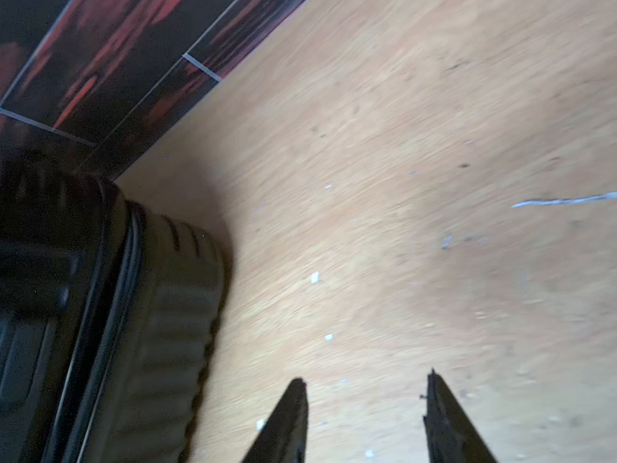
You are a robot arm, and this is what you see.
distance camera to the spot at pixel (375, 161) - 9.6 inches.
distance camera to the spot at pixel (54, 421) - 9.0 inches.
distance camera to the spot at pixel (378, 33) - 11.0 inches.
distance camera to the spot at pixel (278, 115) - 13.4 inches.
